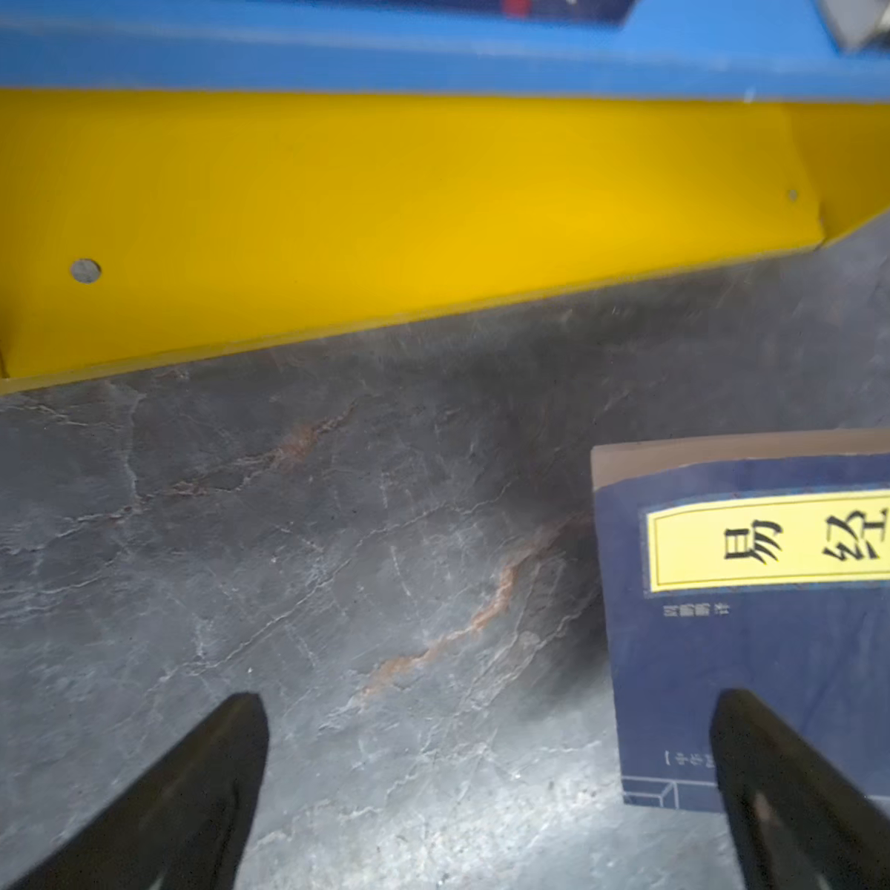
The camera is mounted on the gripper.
The Euclidean distance from the gripper fingertips to the book @ 876,655 is 0.137 m.
